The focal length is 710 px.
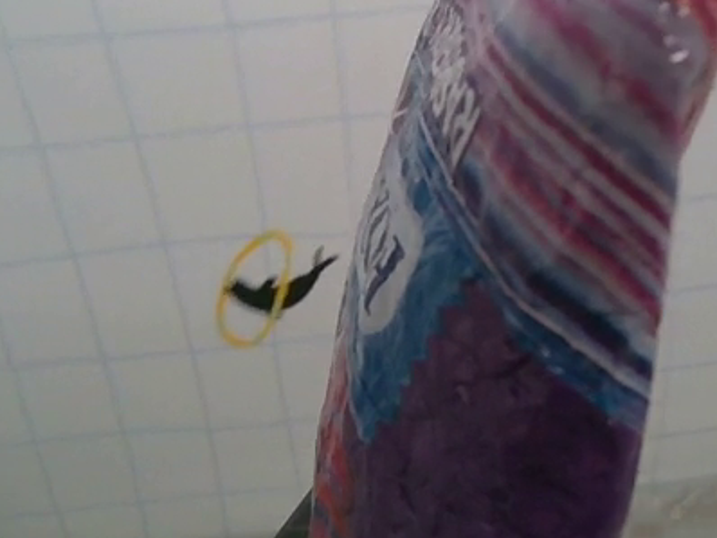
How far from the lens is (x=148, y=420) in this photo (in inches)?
24.92

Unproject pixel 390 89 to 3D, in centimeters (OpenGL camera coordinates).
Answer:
(2.4, 13.2, -51.8)

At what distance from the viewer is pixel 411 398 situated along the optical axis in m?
0.060

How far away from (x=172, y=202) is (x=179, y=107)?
74mm

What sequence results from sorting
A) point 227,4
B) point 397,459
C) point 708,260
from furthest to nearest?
point 708,260
point 227,4
point 397,459

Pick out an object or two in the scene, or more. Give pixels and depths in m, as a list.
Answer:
- purple packet (514, 288): 0.055 m

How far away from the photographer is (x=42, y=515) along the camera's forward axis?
26.46 inches

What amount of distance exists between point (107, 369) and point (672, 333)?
1.604 feet

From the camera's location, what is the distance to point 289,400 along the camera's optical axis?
2.058ft

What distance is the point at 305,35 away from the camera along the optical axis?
1.651 ft

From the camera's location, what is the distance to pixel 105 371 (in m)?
0.612

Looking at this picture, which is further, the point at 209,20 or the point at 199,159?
the point at 199,159

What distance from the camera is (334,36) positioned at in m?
0.504

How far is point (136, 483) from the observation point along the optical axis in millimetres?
660

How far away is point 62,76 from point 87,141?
0.048 metres

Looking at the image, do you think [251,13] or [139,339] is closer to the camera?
[251,13]

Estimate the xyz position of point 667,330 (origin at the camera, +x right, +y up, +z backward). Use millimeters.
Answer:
(275, -55, -604)
